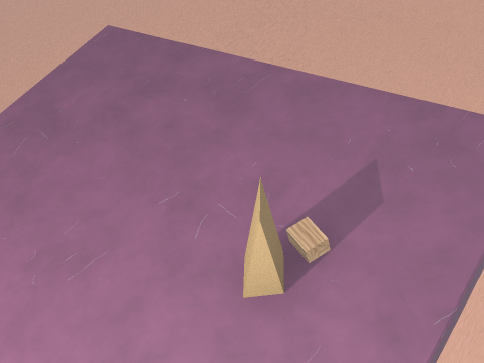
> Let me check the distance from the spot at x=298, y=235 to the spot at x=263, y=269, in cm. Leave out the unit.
7.0
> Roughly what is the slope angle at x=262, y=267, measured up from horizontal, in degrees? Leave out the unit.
90
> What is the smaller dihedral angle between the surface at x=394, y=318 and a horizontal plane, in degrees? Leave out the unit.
0
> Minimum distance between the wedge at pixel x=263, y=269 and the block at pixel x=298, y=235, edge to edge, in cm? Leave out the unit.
1.3
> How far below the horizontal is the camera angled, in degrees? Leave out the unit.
45
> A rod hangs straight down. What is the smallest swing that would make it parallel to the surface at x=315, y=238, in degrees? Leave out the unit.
89
